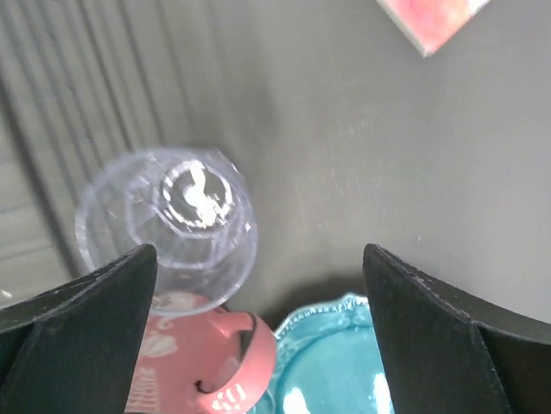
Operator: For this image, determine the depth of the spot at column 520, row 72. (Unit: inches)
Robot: The z-distance from the camera to the spot at column 520, row 72 is 9.4 in.
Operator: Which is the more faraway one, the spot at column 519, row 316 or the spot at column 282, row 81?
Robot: When the spot at column 519, row 316 and the spot at column 282, row 81 are compared by camera distance, the farther is the spot at column 282, row 81.
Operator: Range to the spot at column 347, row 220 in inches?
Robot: The estimated depth of the spot at column 347, row 220 from the camera is 10.3 in.
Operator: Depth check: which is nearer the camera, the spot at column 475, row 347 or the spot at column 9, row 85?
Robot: Between the spot at column 475, row 347 and the spot at column 9, row 85, the one that comes first in depth is the spot at column 475, row 347.
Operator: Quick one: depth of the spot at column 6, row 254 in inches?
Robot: The spot at column 6, row 254 is at a depth of 10.3 in.
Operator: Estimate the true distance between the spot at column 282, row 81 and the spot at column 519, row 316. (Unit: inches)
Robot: The direct distance between the spot at column 282, row 81 and the spot at column 519, row 316 works out to 7.5 in.
